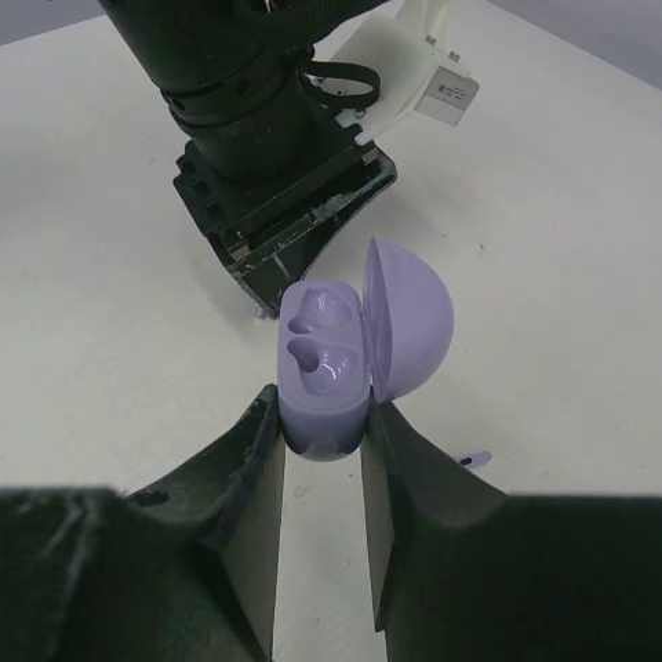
How wide is the pale purple charging case seen at (345, 345), for grasping purposes, in cm? A rough figure will do. Just the number. 5
camera to the pale purple charging case seen at (345, 345) distance pls
Use cm. A rough figure will do. Just the number. 12
